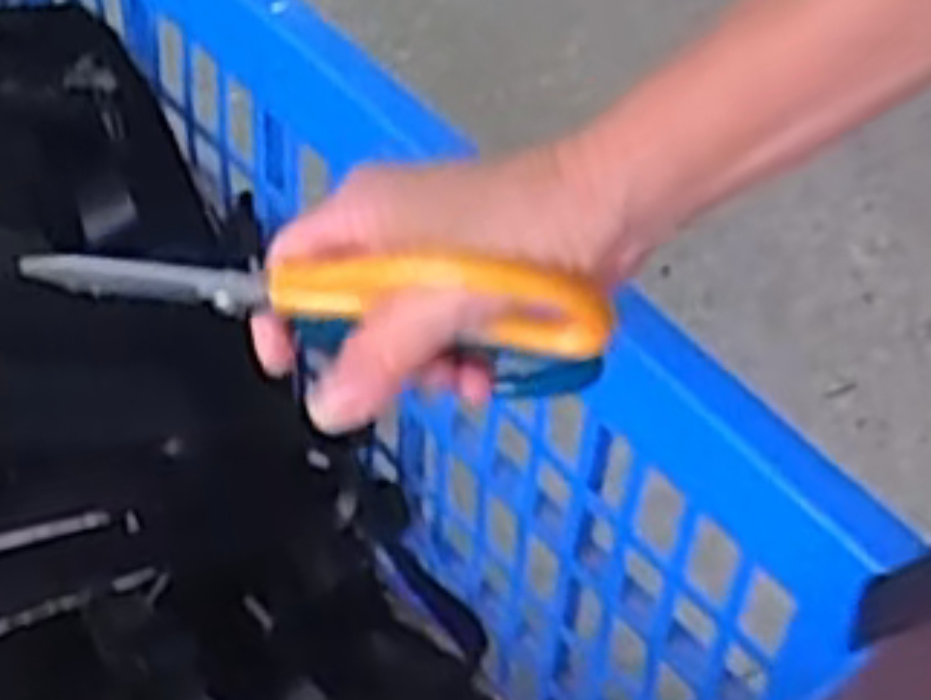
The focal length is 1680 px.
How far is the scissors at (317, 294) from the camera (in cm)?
53.7
